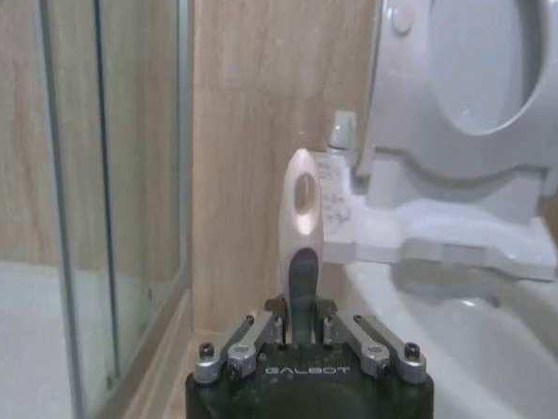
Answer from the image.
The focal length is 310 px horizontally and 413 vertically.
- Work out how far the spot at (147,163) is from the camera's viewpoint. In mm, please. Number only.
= 732
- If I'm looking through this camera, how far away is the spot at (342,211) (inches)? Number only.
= 19
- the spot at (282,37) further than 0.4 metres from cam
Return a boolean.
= True
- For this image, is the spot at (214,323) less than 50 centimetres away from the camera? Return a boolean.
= False
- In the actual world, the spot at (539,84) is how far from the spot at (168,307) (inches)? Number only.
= 37
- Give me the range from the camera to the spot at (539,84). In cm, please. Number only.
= 50
